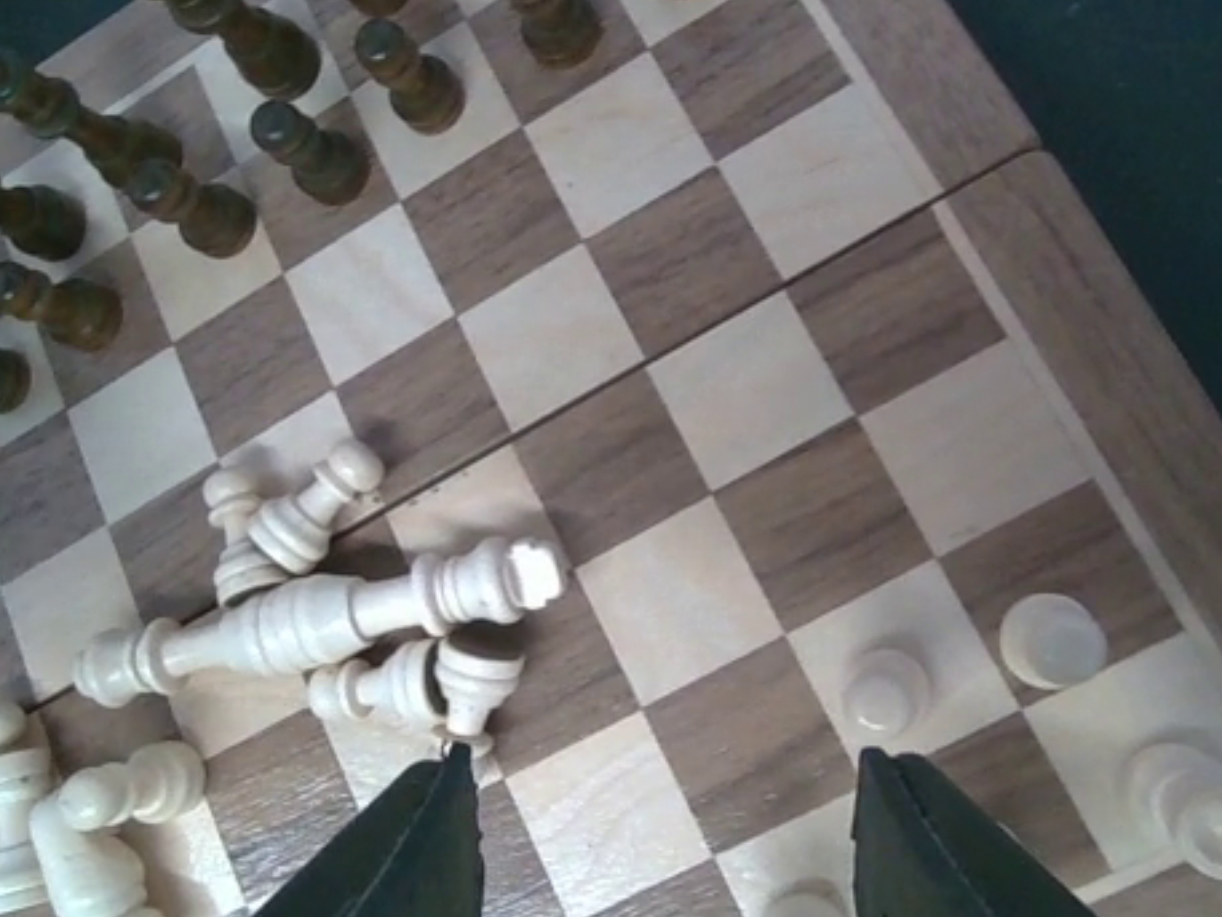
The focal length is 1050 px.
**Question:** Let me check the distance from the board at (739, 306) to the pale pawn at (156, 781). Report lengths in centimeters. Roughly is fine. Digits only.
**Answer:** 15

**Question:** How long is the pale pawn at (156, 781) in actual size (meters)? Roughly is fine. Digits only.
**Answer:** 0.03

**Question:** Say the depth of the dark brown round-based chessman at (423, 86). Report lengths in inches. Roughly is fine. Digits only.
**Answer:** 8

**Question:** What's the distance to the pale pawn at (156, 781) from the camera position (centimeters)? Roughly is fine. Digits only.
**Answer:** 21

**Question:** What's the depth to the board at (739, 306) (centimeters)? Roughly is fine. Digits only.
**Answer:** 20

